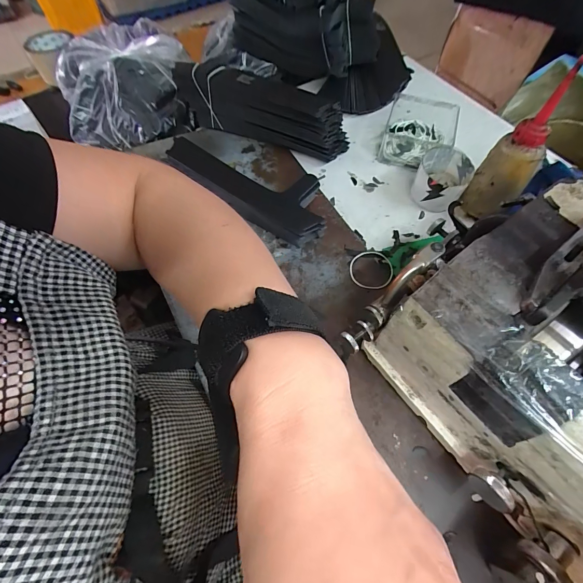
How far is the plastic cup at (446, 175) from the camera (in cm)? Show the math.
Opposite edges: (457, 148), (425, 210)
Actual size ≈ 9.7 cm
Apparent size = sqrt((457 - 425)^2 + (210 - 148)^2) = 70 px
Focal length ≈ 330 px
Distance = focal length * actual size / apparent size = 330 * 9.7 / 70 = 45.7 cm
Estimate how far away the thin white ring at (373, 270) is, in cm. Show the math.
Opposite edges: (348, 270), (393, 270)
Actual size ≈ 5.8 cm
Apparent size = 393 - 348 = 45 px
Distance = focal length * actual size / apparent size = 330 * 5.8 / 45 = 42.5 cm
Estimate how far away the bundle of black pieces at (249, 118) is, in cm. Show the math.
Opposite edges: (175, 84), (345, 132)
Actual size ≈ 26.7 cm
Apparent size = sqrt((345 - 175)^2 + (132 - 84)^2) = 177 px
Distance = focal length * actual size / apparent size = 330 * 26.7 / 177 = 49.8 cm
